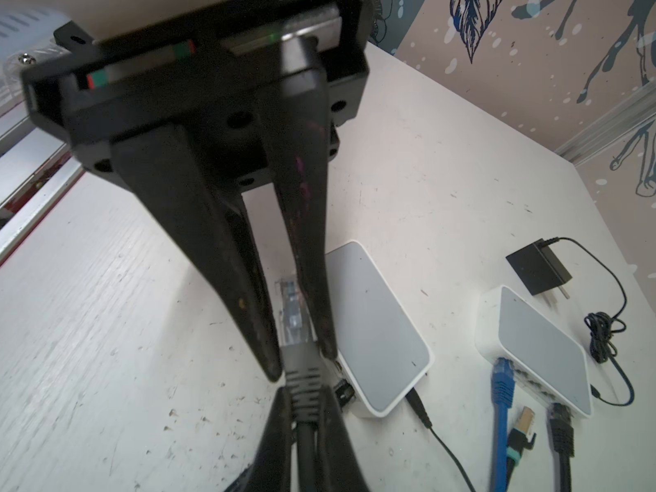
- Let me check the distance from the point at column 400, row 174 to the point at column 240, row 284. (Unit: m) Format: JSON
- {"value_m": 0.297}
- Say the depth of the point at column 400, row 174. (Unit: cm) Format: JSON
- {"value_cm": 33.9}
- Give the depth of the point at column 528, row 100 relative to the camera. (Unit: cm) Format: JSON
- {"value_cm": 60.8}
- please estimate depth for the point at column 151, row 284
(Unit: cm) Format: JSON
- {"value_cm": 16.5}
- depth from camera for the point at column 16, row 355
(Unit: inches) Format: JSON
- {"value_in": 4.9}
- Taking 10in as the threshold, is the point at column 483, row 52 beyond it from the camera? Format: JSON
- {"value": true}
